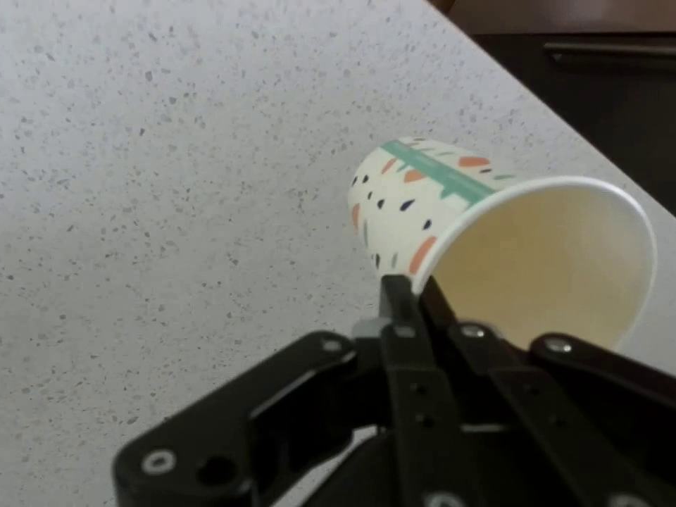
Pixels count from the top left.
am i right that the point at x=94, y=39 is further from camera than the point at x=206, y=348
(yes/no) No
Estimate how far from the lens the point at x=227, y=325 is. The z-distance from the camera to the point at x=227, y=325 is 328 millimetres.
The point at x=114, y=301 or the point at x=382, y=208: which one is farther away from the camera? Between the point at x=382, y=208 and the point at x=114, y=301, the one that lies farther from the camera is the point at x=114, y=301.
